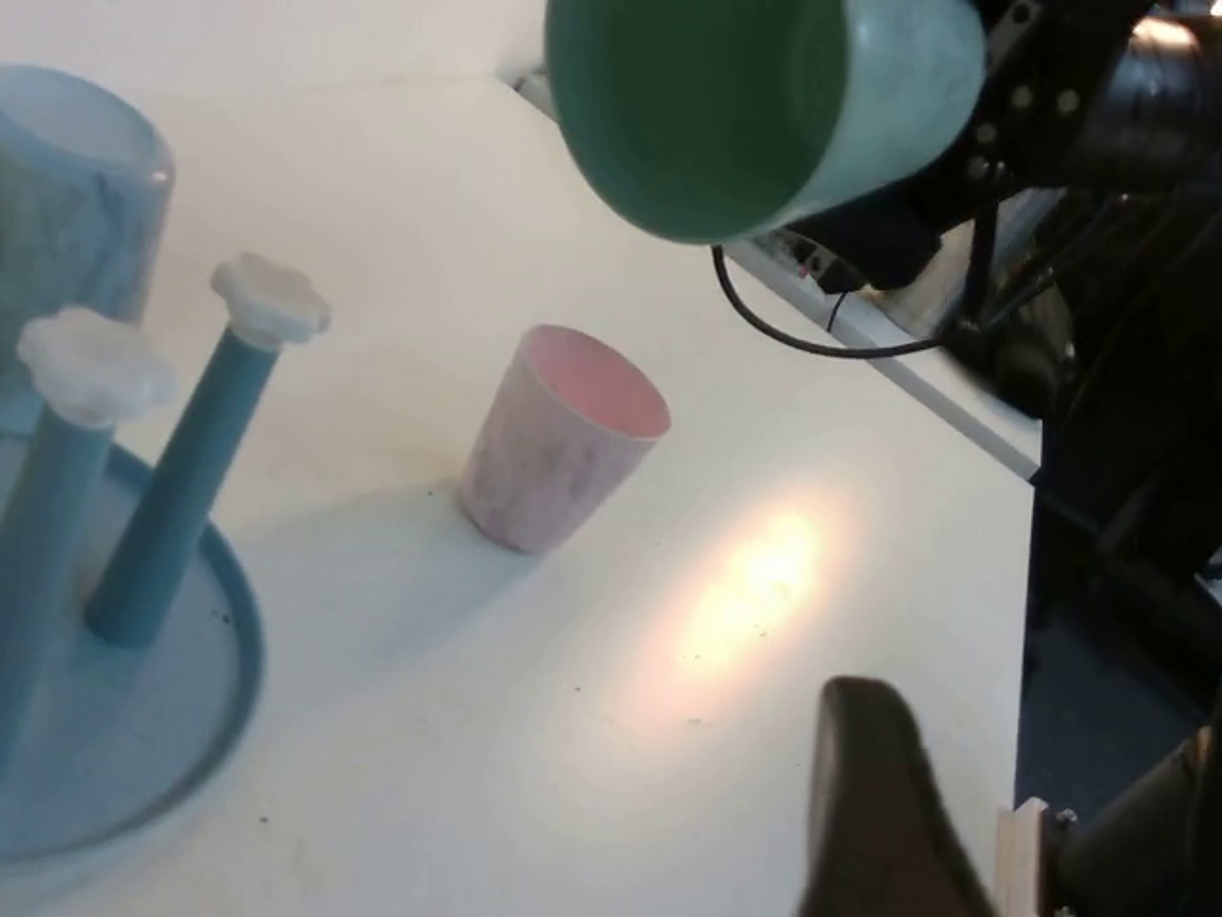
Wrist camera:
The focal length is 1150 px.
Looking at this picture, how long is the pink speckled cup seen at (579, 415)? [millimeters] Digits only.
110
